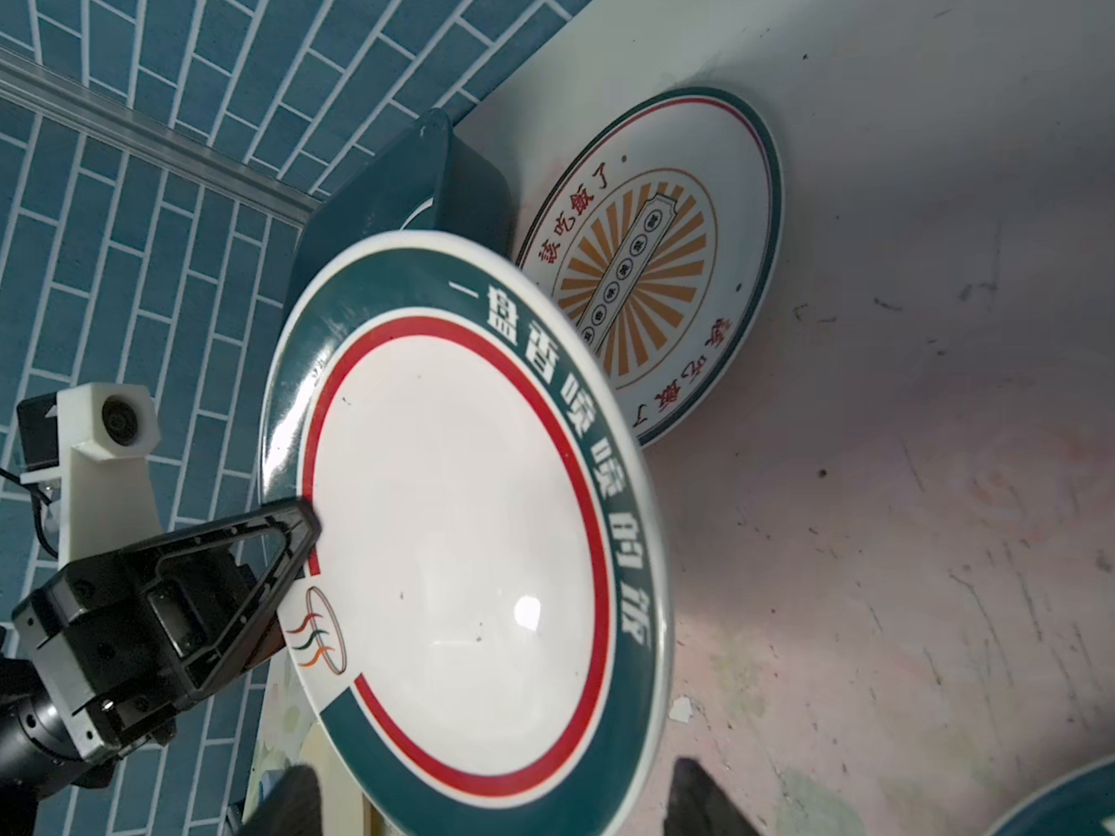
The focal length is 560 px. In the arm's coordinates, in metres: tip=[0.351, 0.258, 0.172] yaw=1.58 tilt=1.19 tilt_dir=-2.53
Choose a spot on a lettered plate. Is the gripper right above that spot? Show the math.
Lettered plate: at (478, 606)
Where the gripper would land: (632, 777)
Gap right in the image ~ -0.046 m
Gap up in the image ~ 0.039 m
Image right, in the arm's axes = (cos(yaw), sin(yaw)) = (cos(1.58), sin(1.58)) = (-0.009, 1.000)
Image up, in the arm's axes = (-sin(yaw), cos(yaw)) = (-1.000, -0.009)
Move = gap right * image right + gap up * image up = -0.046 * (-0.009, 1.000) + 0.039 * (-1.000, -0.009) = (-0.039, -0.046) m
Goal = tip + move = (0.351, 0.258) + (-0.039, -0.046) = (0.312, 0.212) m
Distance to move = sqrt((-0.039)**2 + (-0.046)**2) = 0.060 m
Lined up (within 0.02 m)? 0.060 >= 0.02, so no
